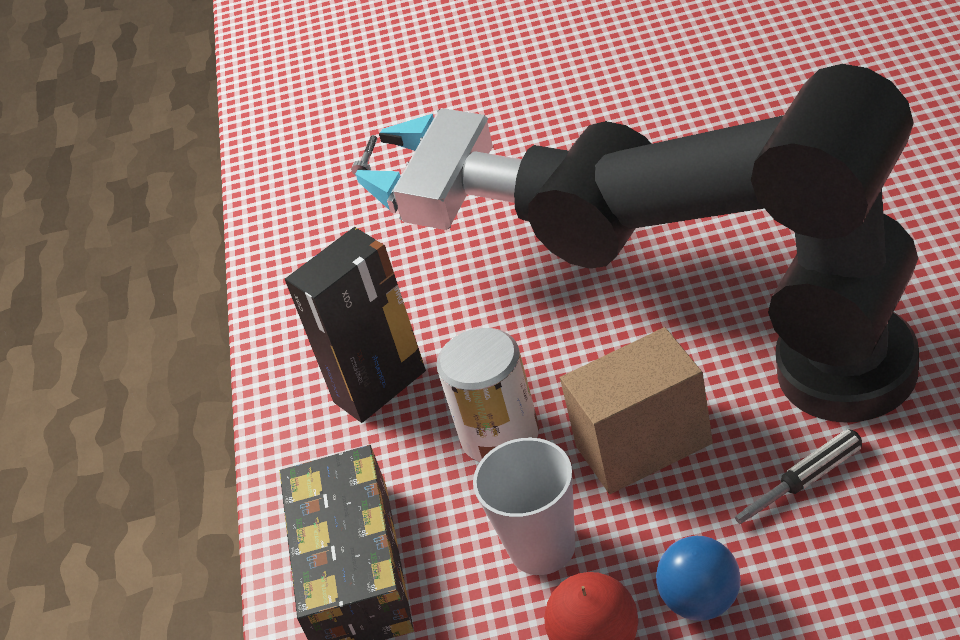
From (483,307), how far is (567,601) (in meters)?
0.424

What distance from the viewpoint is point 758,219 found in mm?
1535

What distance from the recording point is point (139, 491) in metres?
2.678

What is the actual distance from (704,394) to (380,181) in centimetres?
38.8

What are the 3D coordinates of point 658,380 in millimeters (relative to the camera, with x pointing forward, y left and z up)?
(1278, -151, -51)

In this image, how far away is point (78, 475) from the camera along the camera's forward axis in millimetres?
2735

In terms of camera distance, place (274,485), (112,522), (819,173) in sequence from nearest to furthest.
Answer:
(819,173), (274,485), (112,522)

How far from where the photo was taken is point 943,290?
1.416 meters

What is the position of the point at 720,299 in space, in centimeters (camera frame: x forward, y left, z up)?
(146.6, -23.3, 2.0)

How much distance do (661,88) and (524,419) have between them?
538 millimetres

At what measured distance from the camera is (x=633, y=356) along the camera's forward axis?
1303mm

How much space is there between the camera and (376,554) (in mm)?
1252

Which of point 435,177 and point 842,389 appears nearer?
point 842,389

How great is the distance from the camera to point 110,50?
3.749 metres

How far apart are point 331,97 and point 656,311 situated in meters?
0.571

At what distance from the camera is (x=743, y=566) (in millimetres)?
1245
